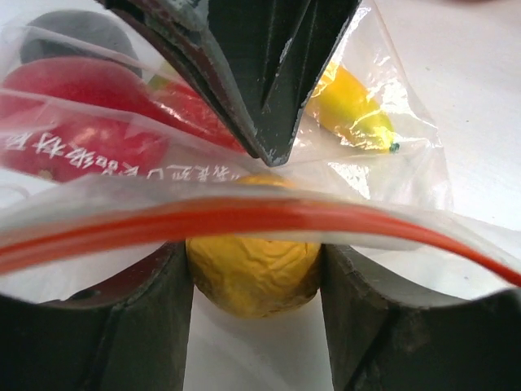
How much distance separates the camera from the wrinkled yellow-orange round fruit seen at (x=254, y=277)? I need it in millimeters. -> The camera is 106 mm from the wrinkled yellow-orange round fruit seen at (x=254, y=277).
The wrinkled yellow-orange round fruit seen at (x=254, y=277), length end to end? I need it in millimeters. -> Probably 47 mm.
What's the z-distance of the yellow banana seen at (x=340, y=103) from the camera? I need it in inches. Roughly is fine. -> Approximately 7 in.
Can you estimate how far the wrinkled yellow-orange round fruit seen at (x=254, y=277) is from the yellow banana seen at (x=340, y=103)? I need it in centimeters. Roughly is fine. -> 11 cm or so.
